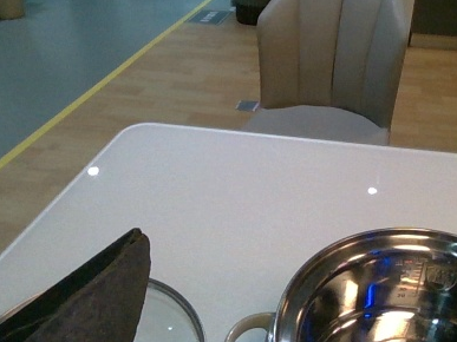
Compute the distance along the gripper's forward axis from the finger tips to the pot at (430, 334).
20.7 cm
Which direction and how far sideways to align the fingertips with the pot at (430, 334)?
right 11.1 cm
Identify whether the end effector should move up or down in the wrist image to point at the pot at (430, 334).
down
